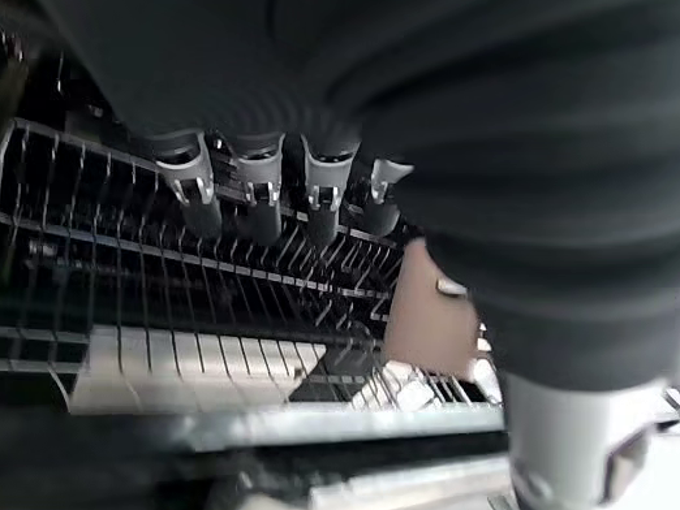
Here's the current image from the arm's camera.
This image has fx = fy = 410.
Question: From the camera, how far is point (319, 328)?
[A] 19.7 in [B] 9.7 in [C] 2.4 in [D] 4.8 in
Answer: [A]

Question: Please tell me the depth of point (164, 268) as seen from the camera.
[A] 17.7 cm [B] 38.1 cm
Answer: [B]

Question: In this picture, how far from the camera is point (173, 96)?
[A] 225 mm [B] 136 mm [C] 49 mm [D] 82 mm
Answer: [D]

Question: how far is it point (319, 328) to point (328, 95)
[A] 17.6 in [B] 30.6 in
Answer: [A]

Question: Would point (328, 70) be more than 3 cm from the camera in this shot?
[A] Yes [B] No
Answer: [A]

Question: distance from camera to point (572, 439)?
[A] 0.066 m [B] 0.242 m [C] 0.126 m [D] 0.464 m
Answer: [A]

